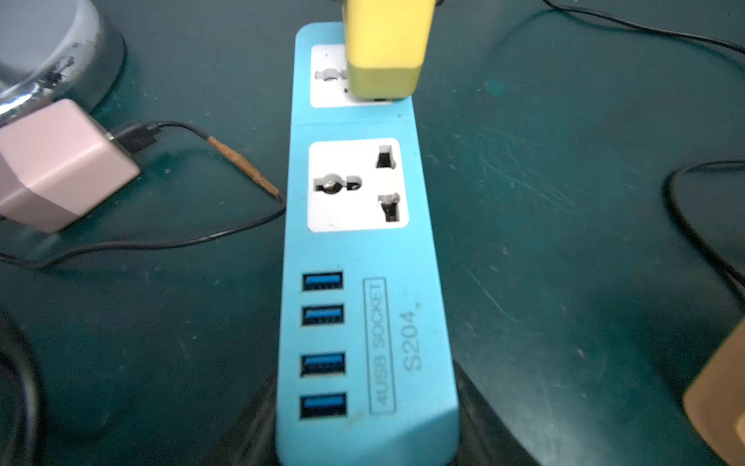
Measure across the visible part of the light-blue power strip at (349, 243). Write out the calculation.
True span ≈ 4.6 cm
Endpoints: (284, 243), (434, 243)
Span in the image = 434 − 284 = 150 px
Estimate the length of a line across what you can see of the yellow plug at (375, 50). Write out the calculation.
True span ≈ 2.5 cm
Endpoints: (345, 50), (425, 50)
Span in the image = 425 − 345 = 80 px
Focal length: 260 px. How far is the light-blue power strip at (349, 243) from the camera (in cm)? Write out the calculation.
Depth = focal length × true span ÷ span in the image = 260 × 4.6 ÷ 150 = 8.0 cm
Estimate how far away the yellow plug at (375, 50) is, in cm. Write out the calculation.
Depth = focal length × true span ÷ span in the image = 260 × 2.5 ÷ 80 = 8.1 cm
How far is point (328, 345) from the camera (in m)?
0.071
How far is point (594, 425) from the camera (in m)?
0.094
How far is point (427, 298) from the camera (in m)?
0.076
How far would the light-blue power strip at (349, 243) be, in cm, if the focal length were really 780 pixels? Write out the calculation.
Depth = focal length × true span ÷ span in the image = 780 × 4.6 ÷ 150 = 23.9 cm
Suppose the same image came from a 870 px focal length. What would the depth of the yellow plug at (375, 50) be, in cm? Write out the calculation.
Depth = focal length × true span ÷ span in the image = 870 × 2.5 ÷ 80 = 27.2 cm
